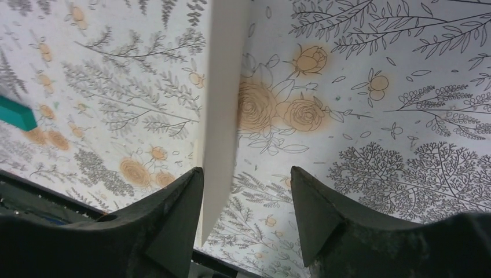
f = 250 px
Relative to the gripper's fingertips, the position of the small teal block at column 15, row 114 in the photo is higher.
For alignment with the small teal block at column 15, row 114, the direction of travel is left.
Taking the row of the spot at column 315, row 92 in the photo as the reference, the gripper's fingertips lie below it.
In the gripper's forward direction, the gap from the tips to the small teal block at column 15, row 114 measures 5in.
